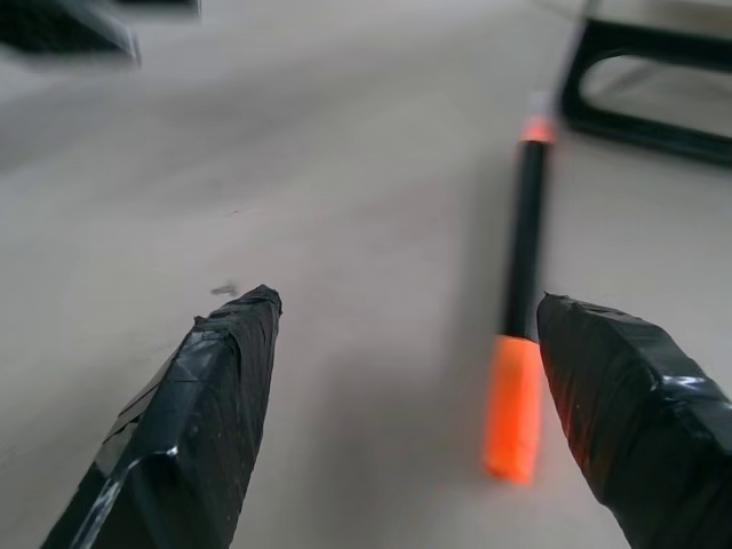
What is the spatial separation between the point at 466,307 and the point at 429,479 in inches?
1.95

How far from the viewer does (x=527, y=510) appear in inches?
3.74

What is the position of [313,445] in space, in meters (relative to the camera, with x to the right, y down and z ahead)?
(-0.011, 0.040, 0.105)

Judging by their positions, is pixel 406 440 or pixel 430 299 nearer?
pixel 406 440

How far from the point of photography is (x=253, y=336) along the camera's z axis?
0.083 metres

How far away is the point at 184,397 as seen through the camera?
0.061 meters

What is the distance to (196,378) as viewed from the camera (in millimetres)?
64

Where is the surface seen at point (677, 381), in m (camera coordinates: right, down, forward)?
(0.044, 0.015, 0.061)

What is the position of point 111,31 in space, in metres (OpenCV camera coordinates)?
(-0.074, -0.072, 0.132)

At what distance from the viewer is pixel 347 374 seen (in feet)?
0.390

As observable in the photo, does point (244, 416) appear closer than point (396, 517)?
Yes

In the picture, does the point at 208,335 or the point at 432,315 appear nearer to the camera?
the point at 208,335

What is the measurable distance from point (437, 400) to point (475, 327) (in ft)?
0.081

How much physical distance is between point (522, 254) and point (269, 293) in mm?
74

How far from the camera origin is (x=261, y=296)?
98 millimetres

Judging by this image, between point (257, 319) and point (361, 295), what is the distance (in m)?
0.052

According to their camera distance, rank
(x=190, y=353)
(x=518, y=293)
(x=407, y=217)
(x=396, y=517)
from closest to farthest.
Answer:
(x=190, y=353)
(x=396, y=517)
(x=518, y=293)
(x=407, y=217)

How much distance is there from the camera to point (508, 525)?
0.307 feet

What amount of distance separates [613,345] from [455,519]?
52 millimetres

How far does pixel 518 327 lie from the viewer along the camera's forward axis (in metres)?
0.116

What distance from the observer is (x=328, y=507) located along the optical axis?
9.7cm

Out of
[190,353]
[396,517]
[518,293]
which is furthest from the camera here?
[518,293]

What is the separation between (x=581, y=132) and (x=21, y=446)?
19.9 cm
